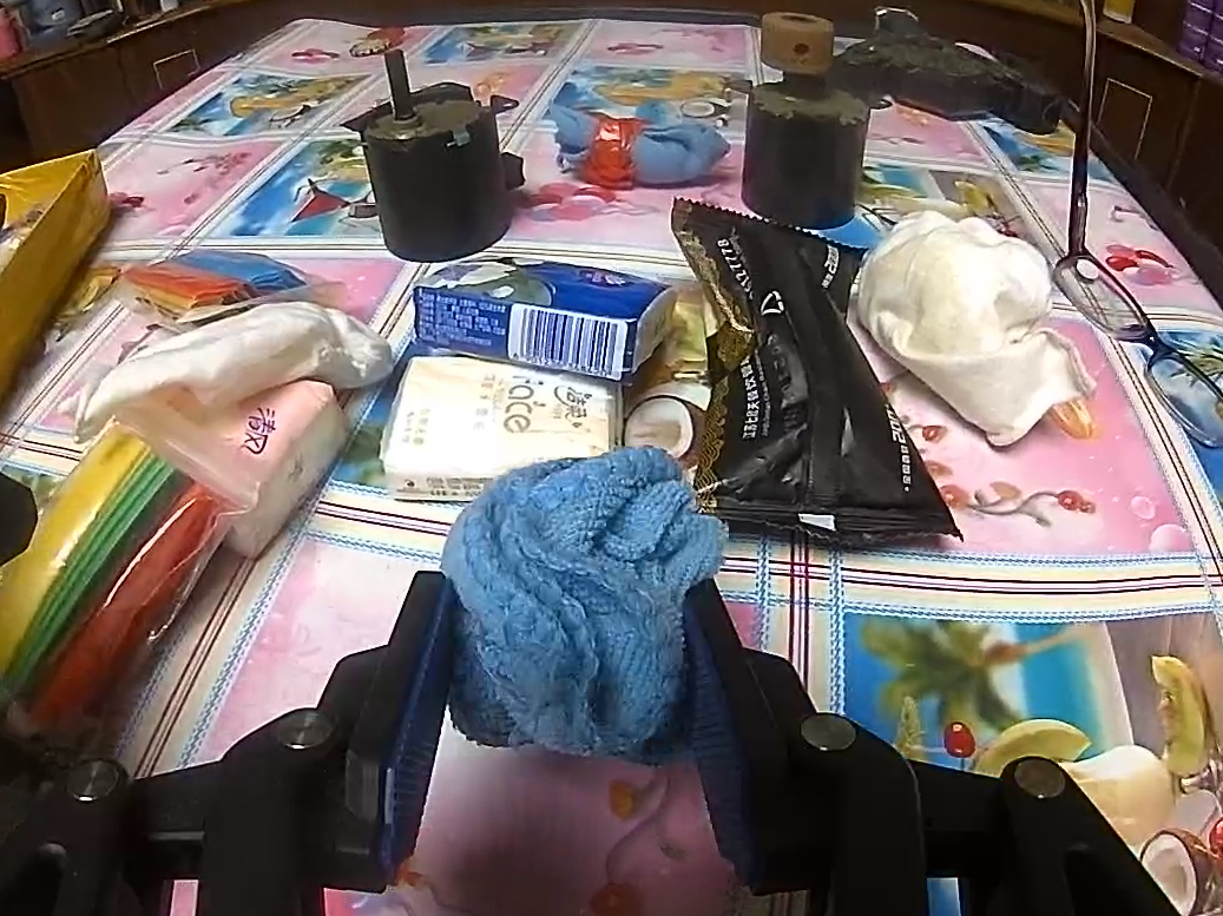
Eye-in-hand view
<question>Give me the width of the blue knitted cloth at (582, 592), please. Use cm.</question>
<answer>That'd be about 3.6 cm.</answer>
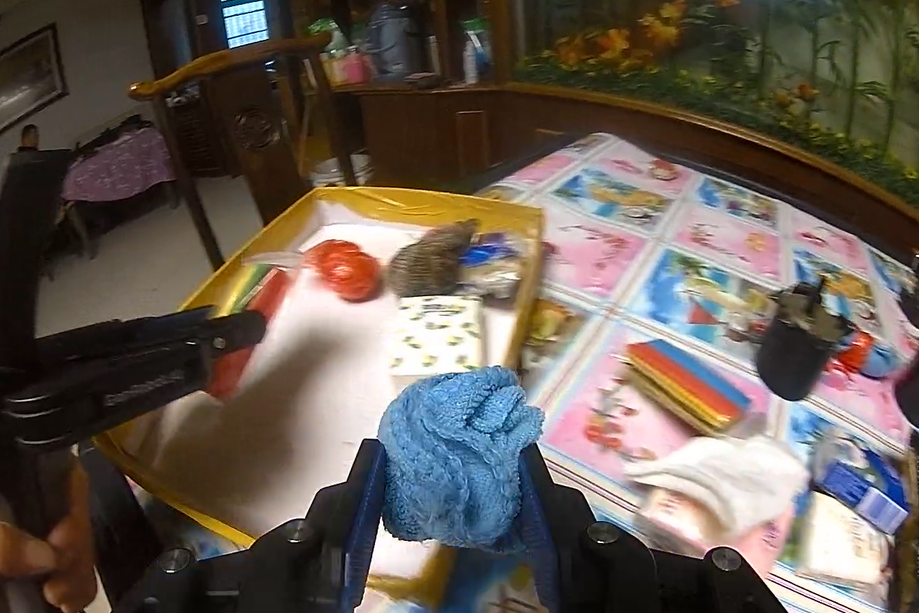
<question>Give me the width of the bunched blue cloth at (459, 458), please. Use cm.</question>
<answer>That'd be about 3.6 cm.</answer>
